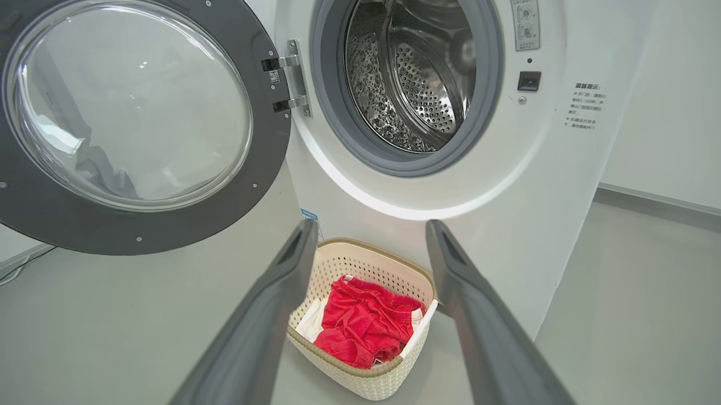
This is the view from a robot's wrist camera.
Answer this for the image: the grey skirting at pixel (653, 202) closer to the camera than the basket at pixel (388, 376)? Write 1 for yes and 0 for no.
0
Could you estimate how far the point at (573, 45) is from the camera, in cm?
26
For this image, determine the depth of the point at (590, 75). (in cm)
26
camera distance: the point at (382, 152) less than the point at (136, 91)? Write 1 for yes and 0 for no.
0
What's the range from the camera to the point at (208, 99), in cm?
42
Please tell me the depth of the point at (284, 286) as seen from the camera. (in cm)
7
Depth estimate for the point at (522, 17), please. (in cm)
29
